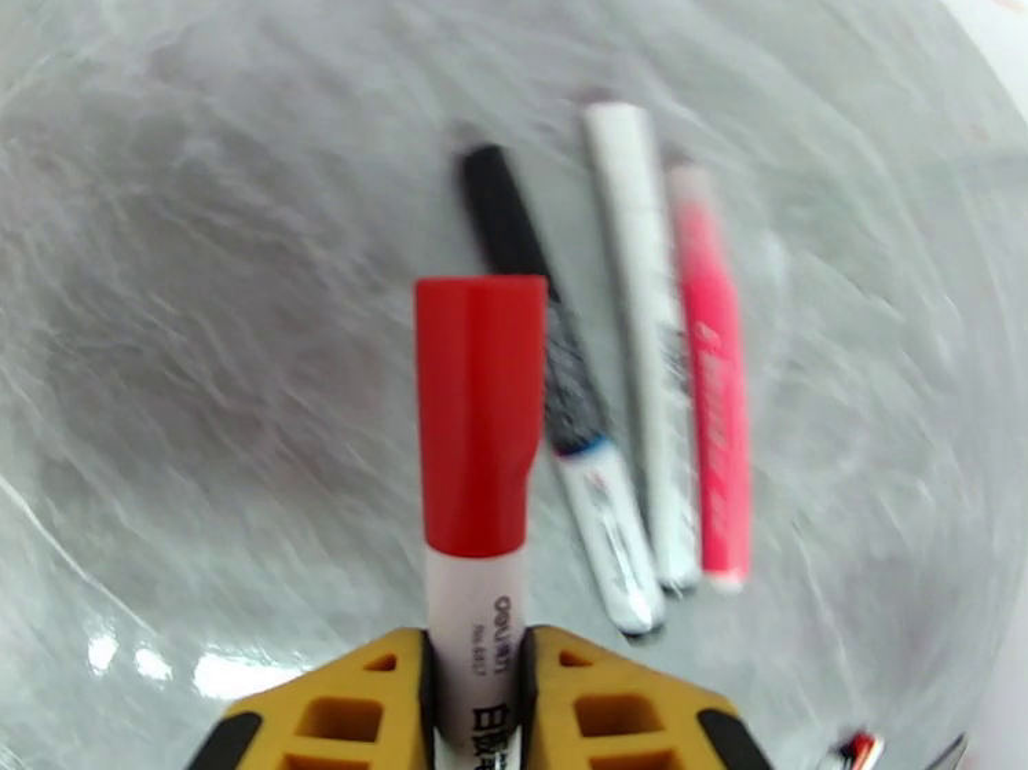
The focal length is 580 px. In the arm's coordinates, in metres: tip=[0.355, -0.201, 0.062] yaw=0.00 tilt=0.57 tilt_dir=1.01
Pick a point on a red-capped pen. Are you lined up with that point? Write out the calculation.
Red-capped pen: at (482, 579)
Spot straight below the gripper: (419, 553)
Offset right in the picture: about -0.007 m (measured parallel to the ground, though from here the point appears right of the landing spot)
Offset up in the picture: about 0.019 m (measured parallel to the ground, though from here the point appears below the landing spot)
Picture right, in the arm's axes = (cos(yaw), sin(yaw)) = (cos(0.00), sin(0.00)) = (1.000, 0.000)
Picture up, in the arm's axes = (-sin(yaw), cos(yaw)) = (0.000, 1.000)
Move = offset right * picture right + offset up * picture up = -0.007 * (1.000, 0.000) + 0.019 * (0.000, 1.000) = (-0.007, 0.019) m
New position = tip + move = (0.355, -0.201) + (-0.007, 0.019) = (0.348, -0.182) m
Length of the move = sqrt((-0.007)^2 + 0.019^2) = 0.02025 m
Lined up (within 0.02 m)? 0.02025 >= 0.02, so no
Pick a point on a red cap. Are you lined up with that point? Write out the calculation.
Red cap: at (478, 409)
Spot straight below the gripper: (419, 553)
Offset right in the picture: about -0.010 m (measured parallel to the ground, though from here the point appears right of the landing spot)
Offset up in the picture: about 0.043 m
Picture right, in the arm's axes = (cos(yaw), sin(yaw)) = (cos(0.00), sin(0.00)) = (1.000, 0.000)
Picture up, in the arm's axes = (-sin(yaw), cos(yaw)) = (0.000, 1.000)
Move = offset right * picture right + offset up * picture up = -0.010 * (1.000, 0.000) + 0.043 * (0.000, 1.000) = (-0.010, 0.043) m
New position = tip + move = (0.355, -0.201) + (-0.010, 0.043) = (0.345, -0.158) m
Length of the move = sqrt((-0.010)^2 + 0.043^2) = 0.044 m
Lined up (within 0.02 m)? 0.044 >= 0.02, so no
